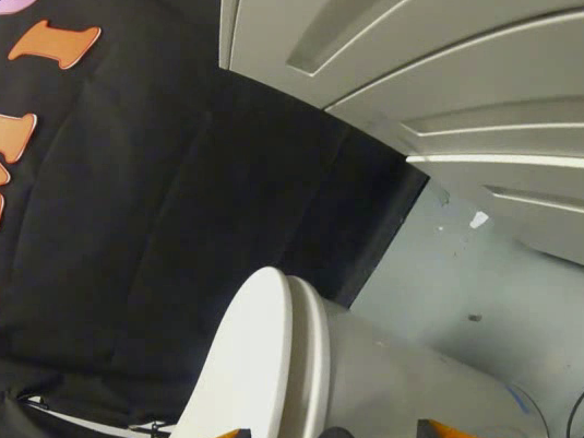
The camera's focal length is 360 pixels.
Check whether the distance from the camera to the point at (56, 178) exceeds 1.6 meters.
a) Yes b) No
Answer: b
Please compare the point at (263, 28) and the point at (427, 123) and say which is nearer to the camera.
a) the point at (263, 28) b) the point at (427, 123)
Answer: a
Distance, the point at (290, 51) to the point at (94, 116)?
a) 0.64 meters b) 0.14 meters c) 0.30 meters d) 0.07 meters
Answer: a
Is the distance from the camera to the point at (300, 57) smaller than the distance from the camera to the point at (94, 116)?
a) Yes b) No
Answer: a
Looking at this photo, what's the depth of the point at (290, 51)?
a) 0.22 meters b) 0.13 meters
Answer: a
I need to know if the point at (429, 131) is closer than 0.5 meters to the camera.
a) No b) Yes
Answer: b
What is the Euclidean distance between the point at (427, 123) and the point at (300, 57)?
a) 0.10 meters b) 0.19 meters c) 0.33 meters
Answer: a
